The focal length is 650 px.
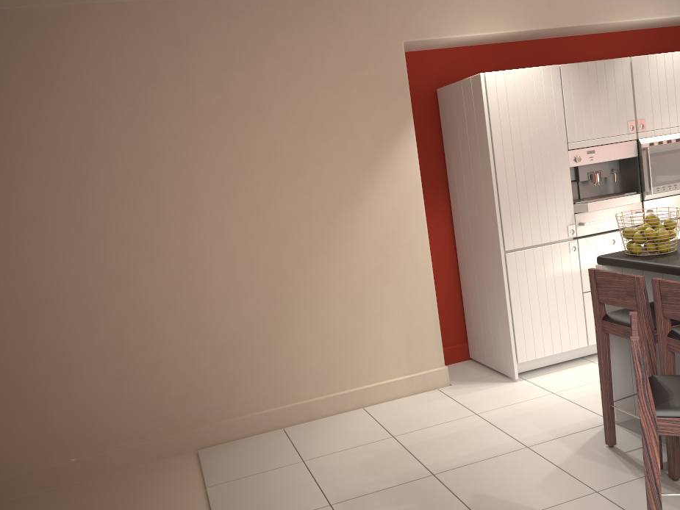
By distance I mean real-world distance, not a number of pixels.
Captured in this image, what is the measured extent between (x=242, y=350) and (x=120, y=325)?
2.73 feet

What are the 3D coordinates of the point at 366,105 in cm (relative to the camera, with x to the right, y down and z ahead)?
(19, -107, 466)

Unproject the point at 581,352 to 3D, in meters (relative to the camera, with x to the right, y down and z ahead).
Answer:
(1.90, 0.77, 5.14)

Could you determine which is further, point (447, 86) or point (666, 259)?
point (447, 86)

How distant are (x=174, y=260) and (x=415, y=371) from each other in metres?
1.97

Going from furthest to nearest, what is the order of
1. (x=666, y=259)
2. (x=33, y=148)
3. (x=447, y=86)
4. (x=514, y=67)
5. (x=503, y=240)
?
(x=514, y=67) → (x=447, y=86) → (x=503, y=240) → (x=33, y=148) → (x=666, y=259)

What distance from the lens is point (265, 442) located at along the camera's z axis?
443 centimetres

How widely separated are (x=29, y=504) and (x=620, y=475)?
3.46 metres

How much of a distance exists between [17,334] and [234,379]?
1.42 metres

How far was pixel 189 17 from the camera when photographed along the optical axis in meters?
4.25

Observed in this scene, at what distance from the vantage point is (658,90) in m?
5.02

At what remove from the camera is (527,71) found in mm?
4673

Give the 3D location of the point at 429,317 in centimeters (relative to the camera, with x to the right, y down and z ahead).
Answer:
(68, 48, 494)

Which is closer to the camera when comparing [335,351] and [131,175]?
[131,175]

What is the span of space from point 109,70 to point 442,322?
10.5 ft

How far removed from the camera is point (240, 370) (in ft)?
14.9

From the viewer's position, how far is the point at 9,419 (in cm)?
414

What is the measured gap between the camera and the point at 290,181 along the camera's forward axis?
179 inches

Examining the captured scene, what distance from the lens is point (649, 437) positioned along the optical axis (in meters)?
2.31

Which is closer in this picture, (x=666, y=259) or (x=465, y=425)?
(x=666, y=259)

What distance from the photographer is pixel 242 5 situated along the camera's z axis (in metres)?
4.34

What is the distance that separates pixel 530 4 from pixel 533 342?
2573mm

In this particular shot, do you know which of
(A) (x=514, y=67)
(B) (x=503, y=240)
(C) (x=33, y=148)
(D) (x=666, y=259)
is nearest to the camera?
(D) (x=666, y=259)
